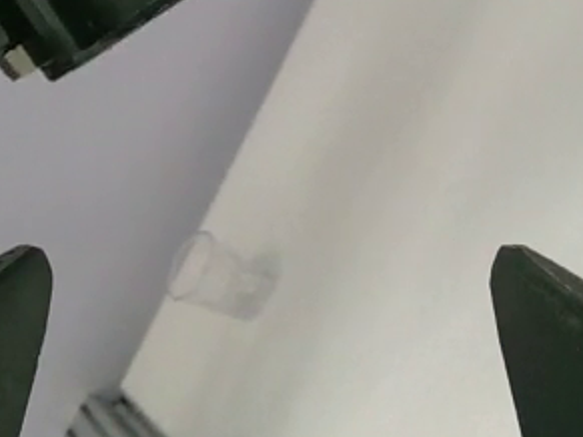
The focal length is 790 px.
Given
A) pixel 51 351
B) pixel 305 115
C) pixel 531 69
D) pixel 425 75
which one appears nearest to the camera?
pixel 531 69

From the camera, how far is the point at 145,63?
87.4 centimetres

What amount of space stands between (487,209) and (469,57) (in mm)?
151

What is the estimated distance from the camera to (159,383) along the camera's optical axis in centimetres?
77.9

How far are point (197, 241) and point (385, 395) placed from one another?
24.0cm

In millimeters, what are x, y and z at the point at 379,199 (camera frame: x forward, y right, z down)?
(630, 70, -16)

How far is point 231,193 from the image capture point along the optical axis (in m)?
0.841

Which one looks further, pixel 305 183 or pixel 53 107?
pixel 53 107

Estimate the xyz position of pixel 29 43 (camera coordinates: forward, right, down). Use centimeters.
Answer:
(24.1, -8.2, -5.5)

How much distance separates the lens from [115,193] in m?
0.881

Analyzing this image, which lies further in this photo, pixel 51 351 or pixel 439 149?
pixel 51 351

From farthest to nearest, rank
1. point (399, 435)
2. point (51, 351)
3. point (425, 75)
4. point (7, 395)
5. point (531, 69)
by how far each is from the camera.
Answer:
point (51, 351) > point (425, 75) > point (531, 69) > point (399, 435) > point (7, 395)

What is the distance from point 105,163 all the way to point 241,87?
0.188 meters

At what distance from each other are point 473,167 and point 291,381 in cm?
21.5

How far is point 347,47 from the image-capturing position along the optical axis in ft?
2.570

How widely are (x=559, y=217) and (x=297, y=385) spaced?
24.2 cm

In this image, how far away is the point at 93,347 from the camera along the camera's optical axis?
0.897 meters

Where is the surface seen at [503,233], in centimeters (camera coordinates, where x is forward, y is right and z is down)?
(50.9, 13.7, 0.9)

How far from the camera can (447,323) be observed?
1.690ft

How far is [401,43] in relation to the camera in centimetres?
70.8

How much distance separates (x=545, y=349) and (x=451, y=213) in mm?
442

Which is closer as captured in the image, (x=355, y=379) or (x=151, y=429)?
(x=355, y=379)

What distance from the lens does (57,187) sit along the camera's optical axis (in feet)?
2.780
